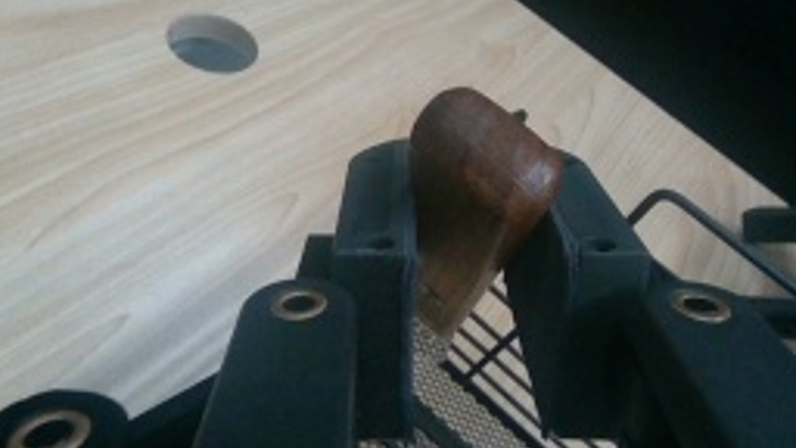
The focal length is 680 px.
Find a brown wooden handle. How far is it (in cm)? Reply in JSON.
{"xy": [480, 178], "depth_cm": 8.5}
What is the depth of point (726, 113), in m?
1.216
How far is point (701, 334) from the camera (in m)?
0.066
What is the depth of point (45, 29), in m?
0.338
